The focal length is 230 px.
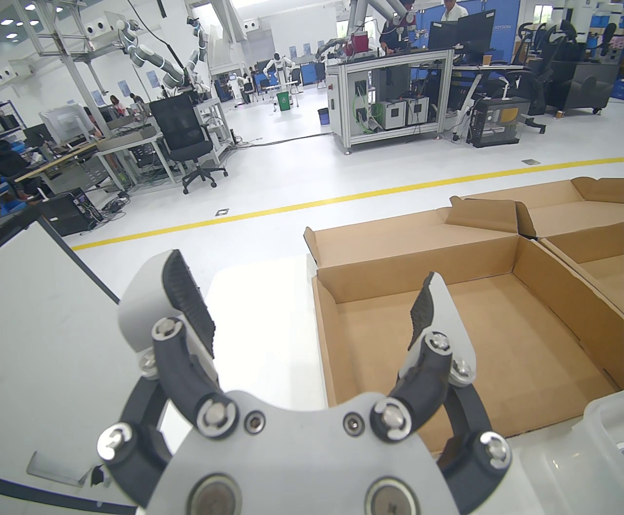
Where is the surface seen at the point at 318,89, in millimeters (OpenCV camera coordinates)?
(339, -4213, 5623)

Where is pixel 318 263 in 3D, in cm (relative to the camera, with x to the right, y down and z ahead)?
(2.2, 0.5, 36.7)

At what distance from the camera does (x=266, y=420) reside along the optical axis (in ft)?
0.196

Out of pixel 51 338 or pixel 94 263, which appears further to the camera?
pixel 94 263

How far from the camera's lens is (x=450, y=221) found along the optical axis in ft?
1.662

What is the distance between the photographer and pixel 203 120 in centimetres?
298.3

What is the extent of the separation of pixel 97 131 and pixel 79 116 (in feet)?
0.906

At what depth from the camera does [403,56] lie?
89.65 inches

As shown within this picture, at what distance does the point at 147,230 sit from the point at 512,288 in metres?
2.744

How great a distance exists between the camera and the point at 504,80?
230.1 centimetres

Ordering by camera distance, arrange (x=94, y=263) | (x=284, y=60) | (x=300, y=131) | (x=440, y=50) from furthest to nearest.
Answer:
(x=284, y=60) → (x=300, y=131) → (x=440, y=50) → (x=94, y=263)

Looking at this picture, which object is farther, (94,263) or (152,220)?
(152,220)

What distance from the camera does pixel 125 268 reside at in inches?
73.23

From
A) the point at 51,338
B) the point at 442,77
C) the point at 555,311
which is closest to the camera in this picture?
the point at 555,311

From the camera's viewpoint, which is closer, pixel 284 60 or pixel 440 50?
pixel 440 50

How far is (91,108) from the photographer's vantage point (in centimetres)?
298.4

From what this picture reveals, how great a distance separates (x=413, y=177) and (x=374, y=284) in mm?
2153

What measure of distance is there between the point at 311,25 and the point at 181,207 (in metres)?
4.815

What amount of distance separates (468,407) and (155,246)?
2397 mm

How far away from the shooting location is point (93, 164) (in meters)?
3.285

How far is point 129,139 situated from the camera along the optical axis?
2.890 metres

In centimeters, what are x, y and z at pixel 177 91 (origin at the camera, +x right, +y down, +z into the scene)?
(-173.6, -229.8, 304.2)

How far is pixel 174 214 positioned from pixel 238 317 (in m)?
2.502
